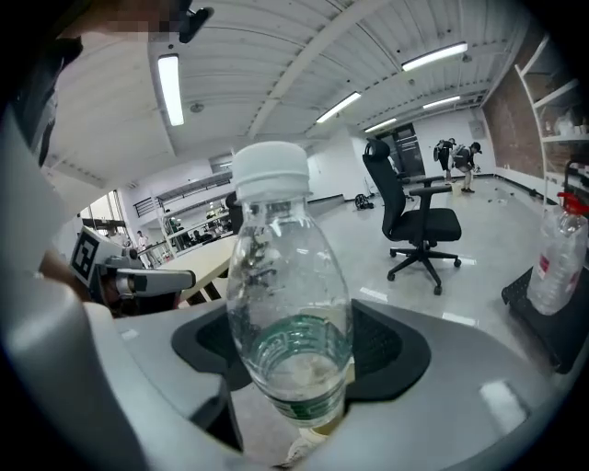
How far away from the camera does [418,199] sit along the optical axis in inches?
107.60

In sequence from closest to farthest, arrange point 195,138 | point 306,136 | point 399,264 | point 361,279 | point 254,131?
point 399,264 → point 361,279 → point 195,138 → point 254,131 → point 306,136

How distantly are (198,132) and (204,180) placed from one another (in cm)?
108.5

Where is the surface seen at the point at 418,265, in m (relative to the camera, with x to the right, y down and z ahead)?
(1.083, 0.302, 1.008)

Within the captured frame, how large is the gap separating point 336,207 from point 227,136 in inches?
164.01

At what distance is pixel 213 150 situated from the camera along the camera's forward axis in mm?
2796

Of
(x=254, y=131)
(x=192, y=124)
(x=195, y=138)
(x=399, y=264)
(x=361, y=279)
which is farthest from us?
(x=254, y=131)

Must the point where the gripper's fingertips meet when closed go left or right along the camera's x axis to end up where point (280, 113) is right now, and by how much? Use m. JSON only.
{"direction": "left", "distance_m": 0.420}

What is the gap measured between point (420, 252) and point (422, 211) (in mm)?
511

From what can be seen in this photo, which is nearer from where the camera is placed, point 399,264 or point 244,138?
point 399,264

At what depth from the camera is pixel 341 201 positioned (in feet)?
18.250

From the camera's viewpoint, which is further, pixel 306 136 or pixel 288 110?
pixel 306 136

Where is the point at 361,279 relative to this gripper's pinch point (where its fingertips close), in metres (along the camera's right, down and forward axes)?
(0.590, 0.386, 1.084)

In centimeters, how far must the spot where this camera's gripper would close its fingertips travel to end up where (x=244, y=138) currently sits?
421.9

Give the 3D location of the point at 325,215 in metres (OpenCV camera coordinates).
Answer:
(0.865, -0.526, 4.390)

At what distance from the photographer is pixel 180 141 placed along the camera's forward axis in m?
2.129

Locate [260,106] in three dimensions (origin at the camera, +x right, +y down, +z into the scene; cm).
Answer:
(-76.8, -257.9, 221.2)

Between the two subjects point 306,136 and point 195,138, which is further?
point 306,136

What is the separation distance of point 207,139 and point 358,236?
389.0 centimetres

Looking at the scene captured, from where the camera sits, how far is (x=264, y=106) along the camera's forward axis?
7.130ft

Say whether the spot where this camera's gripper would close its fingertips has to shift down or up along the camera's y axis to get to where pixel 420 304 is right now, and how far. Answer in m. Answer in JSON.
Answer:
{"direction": "down", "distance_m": 0.432}

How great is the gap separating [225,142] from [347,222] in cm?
358.7

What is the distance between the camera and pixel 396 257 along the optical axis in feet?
4.147

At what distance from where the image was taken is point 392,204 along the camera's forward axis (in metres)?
0.868

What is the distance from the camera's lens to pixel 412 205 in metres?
2.465

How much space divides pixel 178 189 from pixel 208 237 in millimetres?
1195

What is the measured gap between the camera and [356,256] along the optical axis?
158.3 cm
